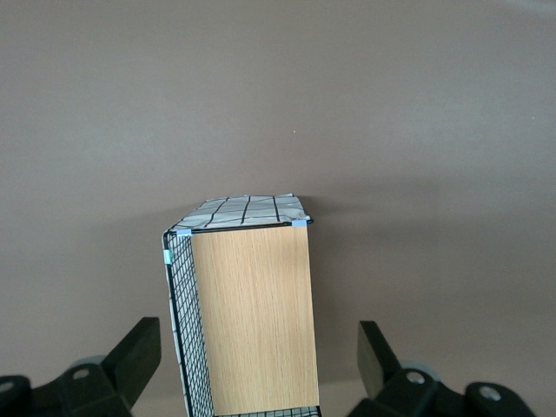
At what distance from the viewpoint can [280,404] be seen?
16.71 inches

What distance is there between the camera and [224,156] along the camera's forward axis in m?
0.54

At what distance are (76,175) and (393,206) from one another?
0.52 m

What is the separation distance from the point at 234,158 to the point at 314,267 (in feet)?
0.74

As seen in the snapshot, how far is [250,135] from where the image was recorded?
540 millimetres

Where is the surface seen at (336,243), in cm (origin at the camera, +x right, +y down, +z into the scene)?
(9.5, 5.2, 57.1)

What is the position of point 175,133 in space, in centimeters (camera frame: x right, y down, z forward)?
(-16.8, -12.7, 53.5)

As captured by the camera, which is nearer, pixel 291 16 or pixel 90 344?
pixel 291 16

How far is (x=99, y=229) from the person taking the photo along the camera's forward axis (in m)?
0.55

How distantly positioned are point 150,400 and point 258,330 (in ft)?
1.16

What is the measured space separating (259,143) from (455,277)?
16.09 inches

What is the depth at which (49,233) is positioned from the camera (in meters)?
0.55

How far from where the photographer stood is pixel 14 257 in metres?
0.56

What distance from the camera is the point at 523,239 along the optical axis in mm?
579

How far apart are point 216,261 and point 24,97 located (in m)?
0.43

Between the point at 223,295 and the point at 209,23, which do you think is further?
the point at 209,23

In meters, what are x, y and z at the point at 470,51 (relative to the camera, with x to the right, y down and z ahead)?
(0.301, -0.255, 0.529)

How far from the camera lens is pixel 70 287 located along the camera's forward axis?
56.7 cm

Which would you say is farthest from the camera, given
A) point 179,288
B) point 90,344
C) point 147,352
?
point 90,344

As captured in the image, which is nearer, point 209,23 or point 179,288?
point 179,288

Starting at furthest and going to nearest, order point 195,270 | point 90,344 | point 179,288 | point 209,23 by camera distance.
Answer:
point 90,344 → point 209,23 → point 195,270 → point 179,288

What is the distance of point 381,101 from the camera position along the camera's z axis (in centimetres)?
53.6

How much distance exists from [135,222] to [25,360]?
12.50 inches
